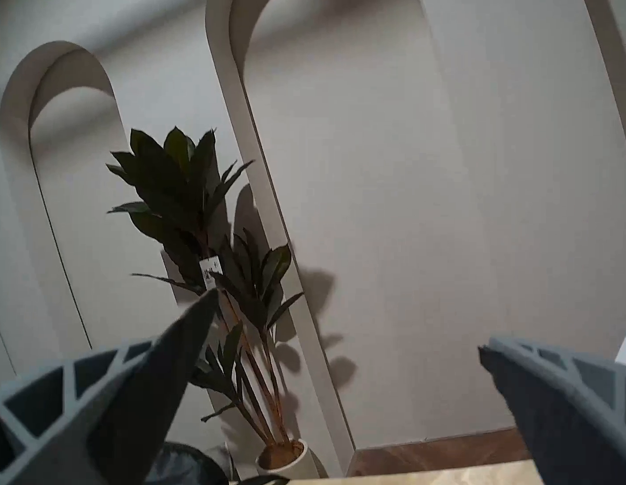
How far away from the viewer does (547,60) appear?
1.248 meters

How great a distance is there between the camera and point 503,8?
1261mm

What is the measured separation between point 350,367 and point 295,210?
722mm

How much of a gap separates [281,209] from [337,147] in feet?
1.178

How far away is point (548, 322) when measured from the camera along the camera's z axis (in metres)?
1.394

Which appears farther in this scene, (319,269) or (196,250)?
(319,269)

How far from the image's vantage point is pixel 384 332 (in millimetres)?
1797

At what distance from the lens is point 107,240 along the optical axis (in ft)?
7.037

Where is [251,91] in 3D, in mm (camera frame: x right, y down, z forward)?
(-266, -634, 1787)

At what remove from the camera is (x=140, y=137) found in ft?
4.450

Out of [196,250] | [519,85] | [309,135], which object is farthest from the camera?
[309,135]

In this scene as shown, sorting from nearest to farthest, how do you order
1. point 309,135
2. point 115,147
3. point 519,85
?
point 519,85
point 309,135
point 115,147

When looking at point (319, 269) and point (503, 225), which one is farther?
point (319, 269)

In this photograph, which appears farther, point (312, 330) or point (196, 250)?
point (312, 330)

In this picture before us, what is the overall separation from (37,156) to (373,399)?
2.090 meters

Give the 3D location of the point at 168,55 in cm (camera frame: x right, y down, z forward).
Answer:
(-58.2, -73.6, 165.7)

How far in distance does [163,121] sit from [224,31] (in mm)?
447

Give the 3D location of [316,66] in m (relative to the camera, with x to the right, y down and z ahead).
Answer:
(0.008, -0.702, 1.681)

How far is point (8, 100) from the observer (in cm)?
201.4

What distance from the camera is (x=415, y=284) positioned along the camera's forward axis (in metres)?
1.717

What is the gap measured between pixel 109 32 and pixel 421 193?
146.9 cm

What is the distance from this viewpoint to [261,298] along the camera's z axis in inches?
64.42

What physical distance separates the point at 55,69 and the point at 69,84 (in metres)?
0.136
